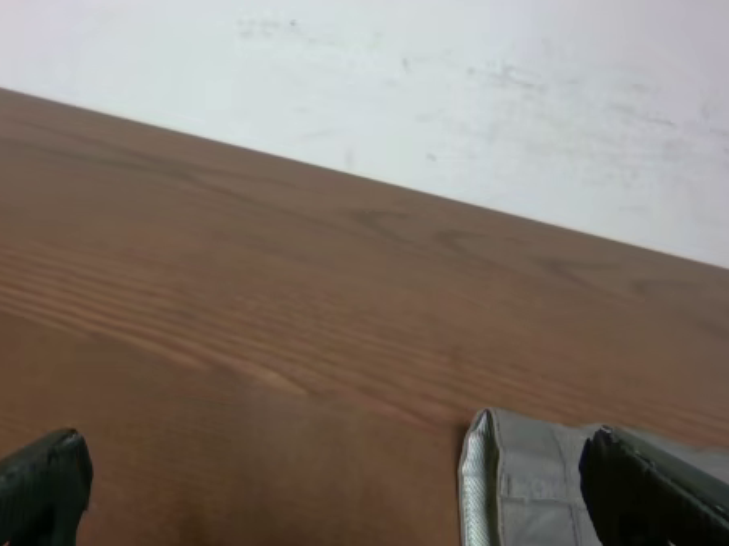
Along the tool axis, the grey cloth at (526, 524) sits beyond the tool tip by 113 mm.
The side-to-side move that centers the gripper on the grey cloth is 97 mm to the right.
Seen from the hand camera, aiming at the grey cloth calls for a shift down.
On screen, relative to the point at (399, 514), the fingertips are higher.
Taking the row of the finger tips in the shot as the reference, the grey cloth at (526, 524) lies below it.
